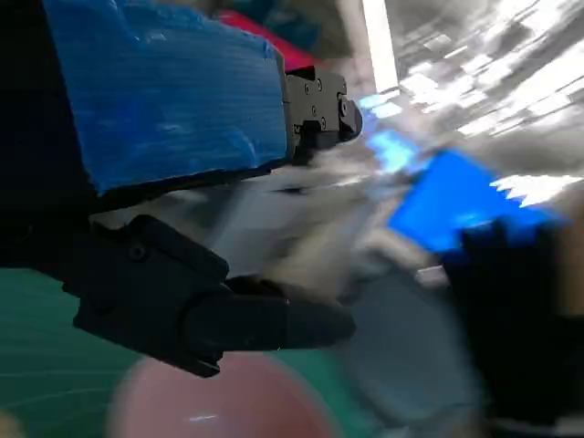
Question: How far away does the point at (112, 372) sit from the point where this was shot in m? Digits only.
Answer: 0.365

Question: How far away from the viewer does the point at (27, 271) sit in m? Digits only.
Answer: 0.413

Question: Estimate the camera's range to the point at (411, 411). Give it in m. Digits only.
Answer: 1.102

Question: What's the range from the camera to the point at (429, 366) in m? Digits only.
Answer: 1.069

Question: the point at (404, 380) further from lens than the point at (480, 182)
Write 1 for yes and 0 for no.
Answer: 0

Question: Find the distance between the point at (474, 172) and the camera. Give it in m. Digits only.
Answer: 1.315

